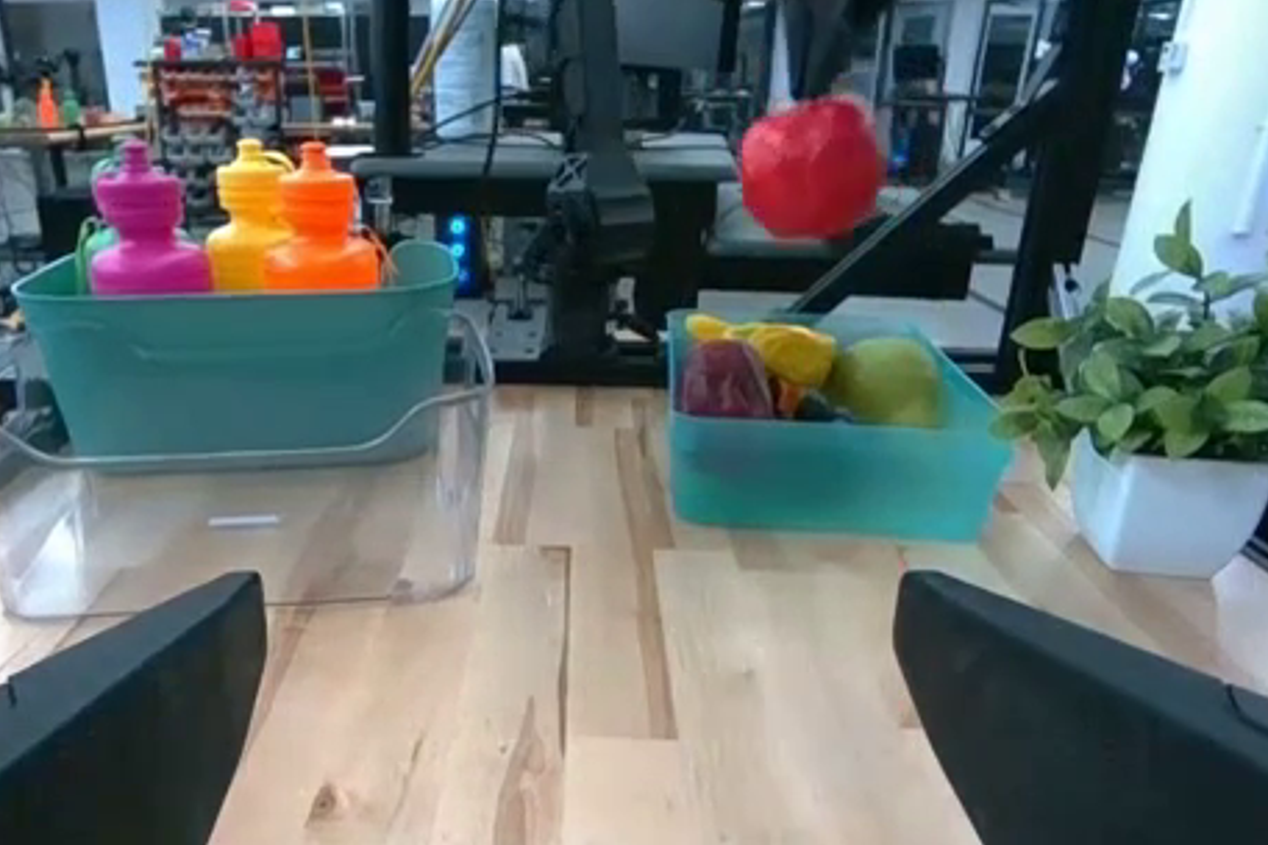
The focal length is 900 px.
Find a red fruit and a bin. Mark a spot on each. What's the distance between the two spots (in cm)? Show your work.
Red fruit: pixel (810, 168), depth ≈ 47.6 cm
Bin: pixel (832, 485), depth ≈ 49.5 cm
Offset in the image plane ≈ 17.0 cm
Depth offset = 49.5 - 47.6 = 1.9 cm
Straight-line distance = √(offset in the image plane² + depth offset²) = √(17.0² + 1.9²) = 17.1 cm
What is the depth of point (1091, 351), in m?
0.440
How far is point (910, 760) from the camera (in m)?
0.336
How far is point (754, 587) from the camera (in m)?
0.452
